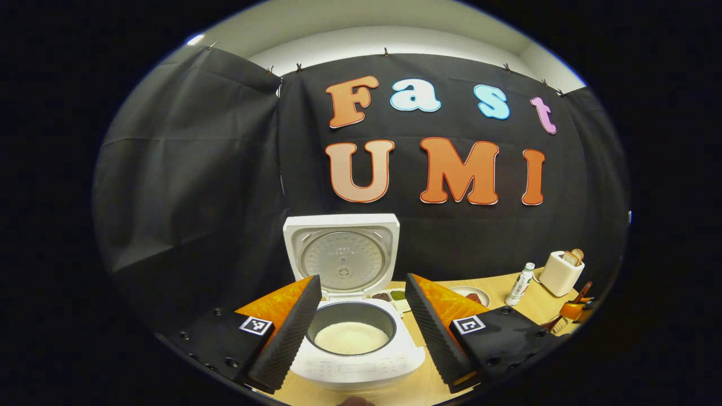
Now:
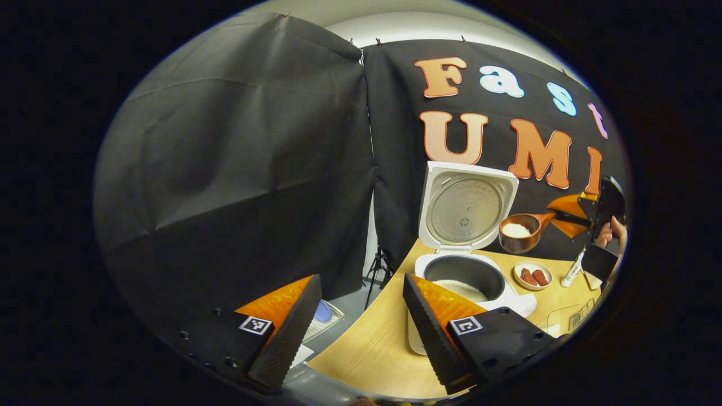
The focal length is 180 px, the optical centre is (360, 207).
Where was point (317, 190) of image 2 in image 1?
[221, 239]
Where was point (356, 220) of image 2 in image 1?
[274, 264]
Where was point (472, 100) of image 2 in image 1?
[379, 124]
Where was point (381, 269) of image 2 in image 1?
hidden
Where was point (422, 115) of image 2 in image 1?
[327, 149]
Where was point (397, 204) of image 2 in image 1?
hidden
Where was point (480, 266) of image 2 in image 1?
[373, 312]
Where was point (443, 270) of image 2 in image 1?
[338, 316]
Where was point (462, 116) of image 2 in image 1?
[367, 145]
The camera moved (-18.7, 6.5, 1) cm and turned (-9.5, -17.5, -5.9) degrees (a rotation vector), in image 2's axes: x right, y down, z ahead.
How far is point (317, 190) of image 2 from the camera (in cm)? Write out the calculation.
In image 1: (221, 239)
Lens distortion: too large to triangulate
Depth by eye ≈ 65.6 cm
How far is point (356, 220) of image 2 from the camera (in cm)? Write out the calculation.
In image 1: (274, 264)
Lens distortion: too large to triangulate
Depth by eye ≈ 99.3 cm
